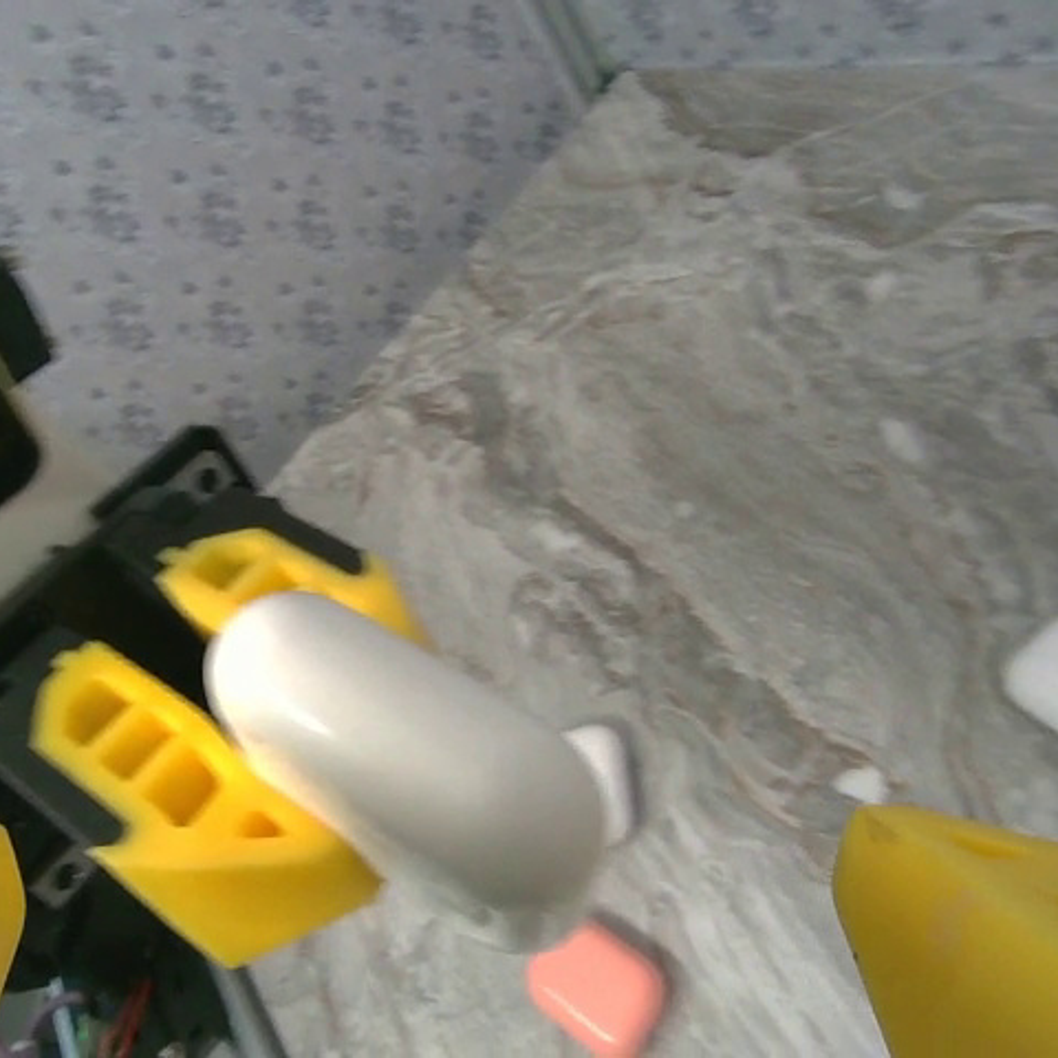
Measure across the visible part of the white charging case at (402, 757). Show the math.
Physical span ≈ 5.8 cm
Opposite edges: (221, 633), (588, 884)
Span in pixels = sqrt((588 - 221)^2 + (884 - 633)^2) = 445 px
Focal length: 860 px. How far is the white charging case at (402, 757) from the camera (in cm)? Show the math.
Depth = focal length * physical span / span in pixels = 860 * 5.8 / 445 = 11.2 cm
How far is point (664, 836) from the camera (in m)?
0.399
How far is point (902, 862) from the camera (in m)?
0.082
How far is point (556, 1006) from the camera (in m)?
0.371
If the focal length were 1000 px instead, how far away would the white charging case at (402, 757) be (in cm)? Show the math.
Depth = focal length * physical span / span in pixels = 1000 * 5.8 / 445 = 13.0 cm
